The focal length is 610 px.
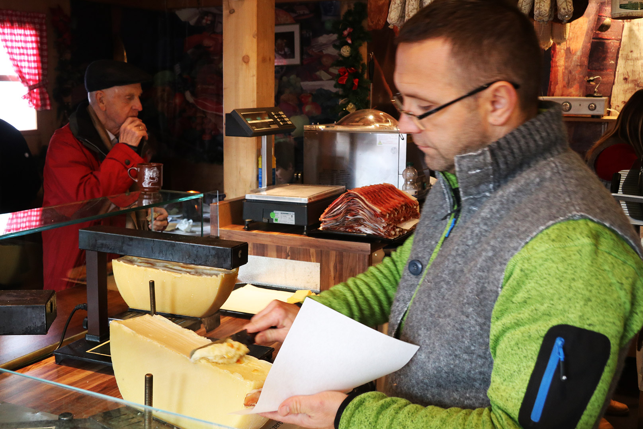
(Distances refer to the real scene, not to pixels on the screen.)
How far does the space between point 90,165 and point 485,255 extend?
2662 millimetres

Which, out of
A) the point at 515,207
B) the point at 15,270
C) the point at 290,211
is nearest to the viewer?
the point at 515,207

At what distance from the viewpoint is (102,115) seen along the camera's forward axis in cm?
335

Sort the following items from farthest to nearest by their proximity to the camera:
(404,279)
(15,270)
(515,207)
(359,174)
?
(359,174) > (15,270) > (404,279) > (515,207)

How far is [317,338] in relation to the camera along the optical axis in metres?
1.14

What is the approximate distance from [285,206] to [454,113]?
2099mm

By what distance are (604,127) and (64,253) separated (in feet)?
19.8

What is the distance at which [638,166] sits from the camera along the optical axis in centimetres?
317

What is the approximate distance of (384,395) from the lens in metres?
1.09

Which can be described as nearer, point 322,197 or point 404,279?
point 404,279

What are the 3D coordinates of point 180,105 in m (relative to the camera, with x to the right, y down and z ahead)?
(-1.40, -1.08, 6.01)

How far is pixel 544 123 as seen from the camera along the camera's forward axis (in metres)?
1.09

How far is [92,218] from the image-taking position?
174 cm

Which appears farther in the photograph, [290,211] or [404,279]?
[290,211]

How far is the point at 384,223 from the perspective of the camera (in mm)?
3027

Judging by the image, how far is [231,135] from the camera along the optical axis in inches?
123

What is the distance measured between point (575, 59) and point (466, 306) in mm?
6345

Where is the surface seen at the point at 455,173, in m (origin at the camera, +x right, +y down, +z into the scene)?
(0.25, -0.08, 1.15)

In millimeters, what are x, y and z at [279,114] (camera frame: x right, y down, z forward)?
(-243, -578, 3499)

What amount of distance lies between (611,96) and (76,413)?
22.0 feet

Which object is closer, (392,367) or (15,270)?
(392,367)

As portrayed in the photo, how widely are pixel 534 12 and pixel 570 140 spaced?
11.8 feet

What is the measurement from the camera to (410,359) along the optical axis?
1150 mm
